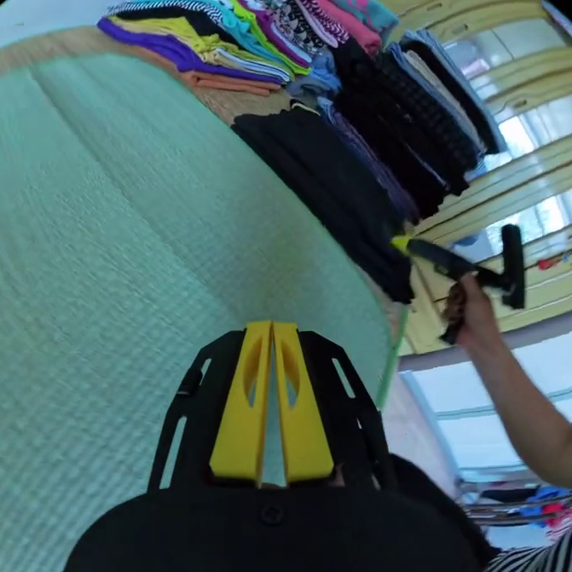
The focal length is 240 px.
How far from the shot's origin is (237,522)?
0.035 m

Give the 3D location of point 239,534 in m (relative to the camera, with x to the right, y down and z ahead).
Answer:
(-0.010, 0.054, 0.033)

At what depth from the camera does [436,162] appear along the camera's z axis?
60.3 centimetres

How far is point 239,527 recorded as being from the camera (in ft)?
0.112

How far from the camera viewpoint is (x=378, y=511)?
3.7cm

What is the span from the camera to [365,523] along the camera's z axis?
3.5 centimetres

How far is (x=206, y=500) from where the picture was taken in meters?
0.039

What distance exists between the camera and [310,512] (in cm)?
3.8

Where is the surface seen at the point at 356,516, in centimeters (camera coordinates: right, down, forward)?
(1.8, 5.2, 3.7)

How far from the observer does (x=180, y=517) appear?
1.35 inches

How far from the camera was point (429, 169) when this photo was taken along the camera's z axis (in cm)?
62.4
